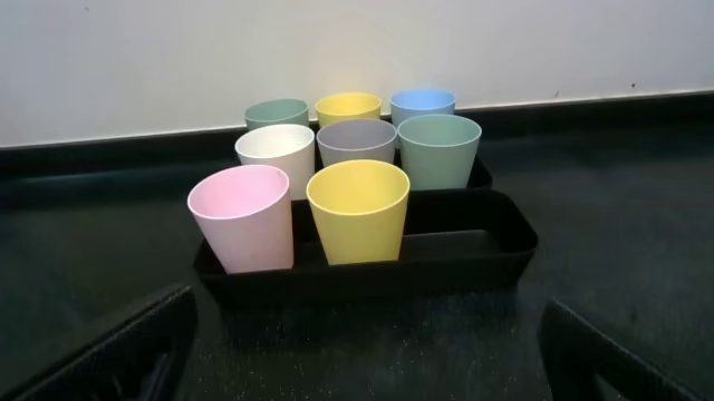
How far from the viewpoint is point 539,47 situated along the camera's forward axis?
448mm

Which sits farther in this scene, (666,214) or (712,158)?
(712,158)

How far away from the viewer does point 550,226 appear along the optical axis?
338mm

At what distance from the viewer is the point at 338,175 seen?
0.275 meters

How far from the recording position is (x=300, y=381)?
230 millimetres

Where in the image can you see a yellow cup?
(357, 209)

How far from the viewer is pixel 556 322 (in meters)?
0.089

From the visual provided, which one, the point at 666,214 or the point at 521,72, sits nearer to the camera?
the point at 666,214

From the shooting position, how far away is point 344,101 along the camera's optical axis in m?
0.436

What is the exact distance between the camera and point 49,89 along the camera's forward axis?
0.463 metres

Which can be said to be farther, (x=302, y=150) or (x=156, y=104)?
(x=156, y=104)

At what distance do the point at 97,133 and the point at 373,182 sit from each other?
43.6 cm

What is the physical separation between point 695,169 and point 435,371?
407 millimetres

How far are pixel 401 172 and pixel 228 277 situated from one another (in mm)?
143

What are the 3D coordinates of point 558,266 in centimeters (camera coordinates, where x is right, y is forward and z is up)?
(17.1, 29.4, -5.4)

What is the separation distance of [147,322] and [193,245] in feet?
1.000

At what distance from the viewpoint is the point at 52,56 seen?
442mm

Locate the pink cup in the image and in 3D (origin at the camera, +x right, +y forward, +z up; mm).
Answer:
[242, 217], at (-68, 232, -10)

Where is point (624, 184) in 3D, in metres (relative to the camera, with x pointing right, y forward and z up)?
(0.299, 0.390, 0.019)
